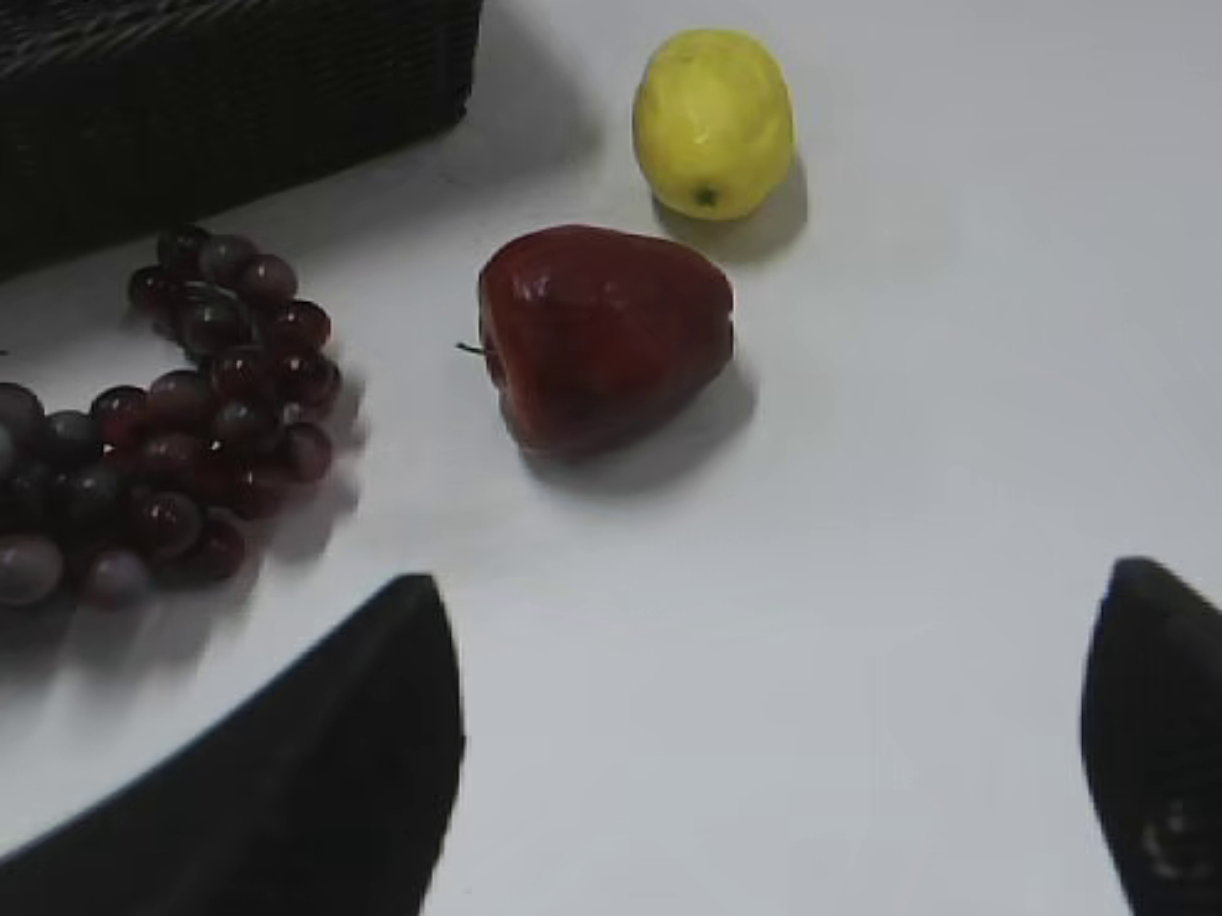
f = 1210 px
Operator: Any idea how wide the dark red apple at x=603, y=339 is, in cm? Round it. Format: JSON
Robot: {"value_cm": 8}
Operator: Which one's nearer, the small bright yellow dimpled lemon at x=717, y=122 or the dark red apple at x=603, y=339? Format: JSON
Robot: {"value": "dark red apple"}
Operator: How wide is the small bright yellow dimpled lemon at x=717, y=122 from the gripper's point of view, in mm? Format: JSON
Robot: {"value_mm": 60}
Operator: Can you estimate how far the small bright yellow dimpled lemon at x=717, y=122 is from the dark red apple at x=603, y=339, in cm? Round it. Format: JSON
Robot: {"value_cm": 11}
